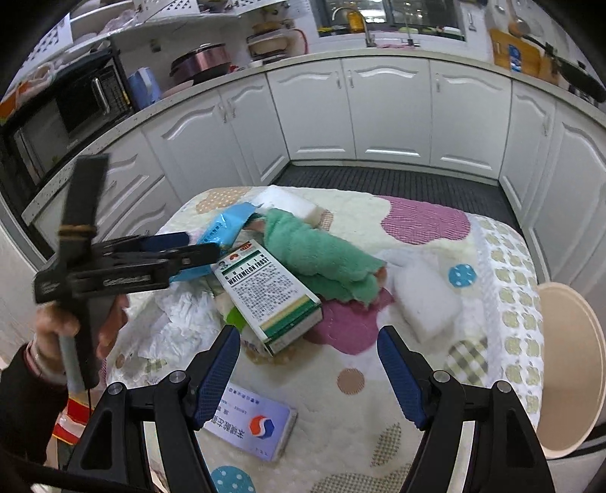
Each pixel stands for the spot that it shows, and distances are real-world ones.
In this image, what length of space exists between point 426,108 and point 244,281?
4.243 feet

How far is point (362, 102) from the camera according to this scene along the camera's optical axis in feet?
3.274

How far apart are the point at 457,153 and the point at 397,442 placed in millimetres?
1420

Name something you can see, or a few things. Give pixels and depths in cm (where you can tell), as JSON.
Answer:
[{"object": "green rag", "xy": [322, 254], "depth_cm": 18.8}, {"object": "patterned cloth", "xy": [358, 417], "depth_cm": 14.1}, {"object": "cream round bin", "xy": [568, 364]}, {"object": "flat white-and-blue box", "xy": [257, 421], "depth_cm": 13.6}, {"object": "packet", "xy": [227, 224], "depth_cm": 20.6}]

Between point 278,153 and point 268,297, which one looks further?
point 278,153

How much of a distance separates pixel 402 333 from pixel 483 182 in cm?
144.4

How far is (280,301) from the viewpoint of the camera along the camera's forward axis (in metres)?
0.163

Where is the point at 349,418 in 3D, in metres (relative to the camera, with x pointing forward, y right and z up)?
(0.142, 0.032, -0.107)

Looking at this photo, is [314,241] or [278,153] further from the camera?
[278,153]

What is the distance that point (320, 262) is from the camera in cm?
19.0

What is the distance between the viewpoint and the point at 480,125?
794mm

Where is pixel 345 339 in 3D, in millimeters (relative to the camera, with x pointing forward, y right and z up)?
(183, 34, -57)

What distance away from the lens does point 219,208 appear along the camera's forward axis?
36.1cm

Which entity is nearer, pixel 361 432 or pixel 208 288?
pixel 361 432

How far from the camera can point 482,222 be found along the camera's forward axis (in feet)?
0.728

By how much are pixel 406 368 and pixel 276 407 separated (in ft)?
0.340

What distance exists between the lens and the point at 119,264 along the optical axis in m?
0.120

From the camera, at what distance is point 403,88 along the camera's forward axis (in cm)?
84.3
